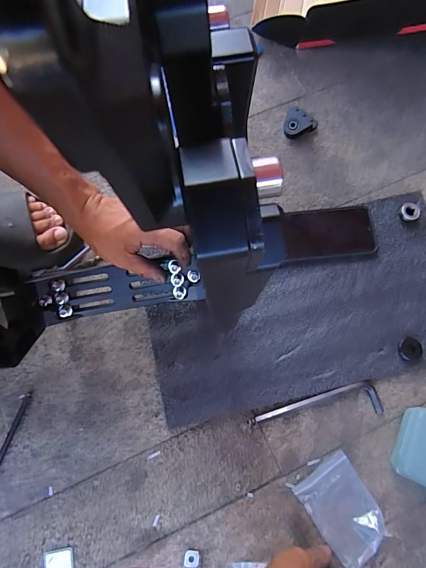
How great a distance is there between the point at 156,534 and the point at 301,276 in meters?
0.377

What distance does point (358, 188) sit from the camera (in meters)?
0.572

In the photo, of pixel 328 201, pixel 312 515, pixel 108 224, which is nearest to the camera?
pixel 108 224

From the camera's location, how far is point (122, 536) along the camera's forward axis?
0.459 metres

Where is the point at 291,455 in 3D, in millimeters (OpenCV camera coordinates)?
(101, 222, 480)

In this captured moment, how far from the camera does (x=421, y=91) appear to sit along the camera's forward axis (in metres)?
0.596

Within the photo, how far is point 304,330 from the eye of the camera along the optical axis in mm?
512

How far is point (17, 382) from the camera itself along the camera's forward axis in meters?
0.505

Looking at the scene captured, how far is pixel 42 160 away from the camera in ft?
1.191

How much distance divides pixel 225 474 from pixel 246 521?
0.194 feet

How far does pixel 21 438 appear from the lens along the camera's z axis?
49.1 cm

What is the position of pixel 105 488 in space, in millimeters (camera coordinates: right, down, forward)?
(-134, 257, 474)

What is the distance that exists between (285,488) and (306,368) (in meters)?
0.152

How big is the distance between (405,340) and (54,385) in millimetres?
480

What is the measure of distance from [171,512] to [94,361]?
21.4 centimetres

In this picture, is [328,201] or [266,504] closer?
[266,504]

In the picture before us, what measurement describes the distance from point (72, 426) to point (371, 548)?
0.401 metres

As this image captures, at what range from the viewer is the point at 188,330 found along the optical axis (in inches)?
20.02

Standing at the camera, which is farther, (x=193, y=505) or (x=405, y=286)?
(x=405, y=286)

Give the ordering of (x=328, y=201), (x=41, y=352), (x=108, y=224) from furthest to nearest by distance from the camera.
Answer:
(x=328, y=201), (x=41, y=352), (x=108, y=224)

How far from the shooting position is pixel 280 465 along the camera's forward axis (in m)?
0.477

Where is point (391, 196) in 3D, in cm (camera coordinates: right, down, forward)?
(27.0, -13.2, 55.6)

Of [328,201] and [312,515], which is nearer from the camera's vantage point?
[312,515]
